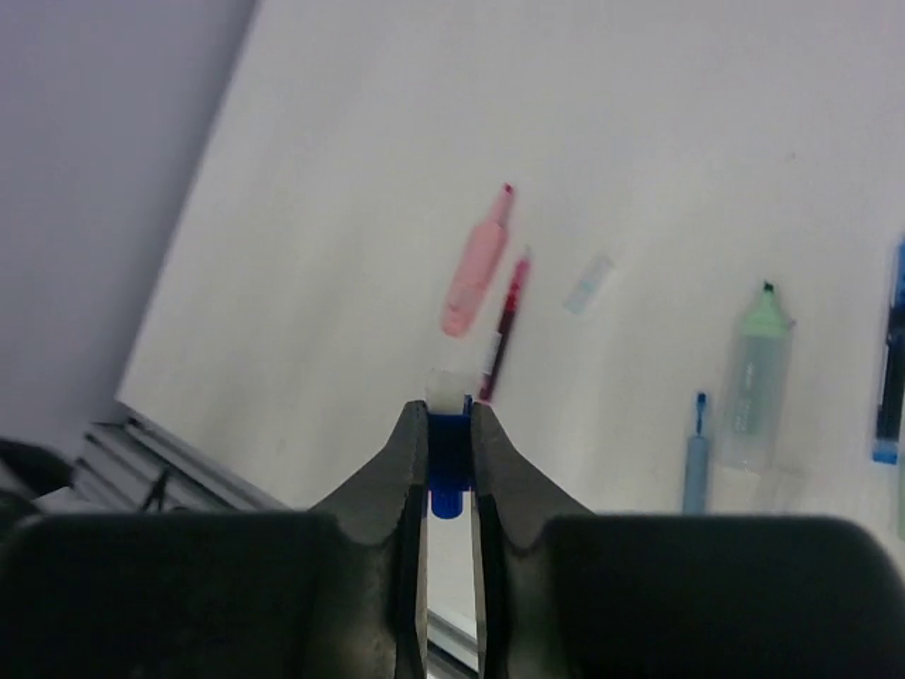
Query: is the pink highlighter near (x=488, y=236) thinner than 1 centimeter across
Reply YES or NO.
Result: NO
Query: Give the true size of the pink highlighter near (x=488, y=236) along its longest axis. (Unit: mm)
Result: 117 millimeters or so.
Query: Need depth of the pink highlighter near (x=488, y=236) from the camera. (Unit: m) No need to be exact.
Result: Looks like 0.40 meters.
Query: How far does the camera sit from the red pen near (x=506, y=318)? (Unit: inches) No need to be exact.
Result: Looks like 15 inches.
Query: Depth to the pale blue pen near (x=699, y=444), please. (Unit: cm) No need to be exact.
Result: Roughly 30 centimeters from the viewpoint.
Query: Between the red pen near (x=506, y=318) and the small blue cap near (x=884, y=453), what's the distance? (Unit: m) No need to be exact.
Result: That's roughly 0.22 meters.
